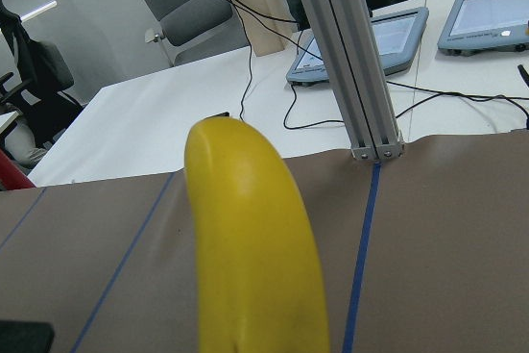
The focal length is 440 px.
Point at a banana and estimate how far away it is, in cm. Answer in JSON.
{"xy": [263, 319], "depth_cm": 13.6}
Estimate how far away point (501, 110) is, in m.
0.74
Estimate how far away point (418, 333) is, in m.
0.45
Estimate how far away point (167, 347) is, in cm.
58.1
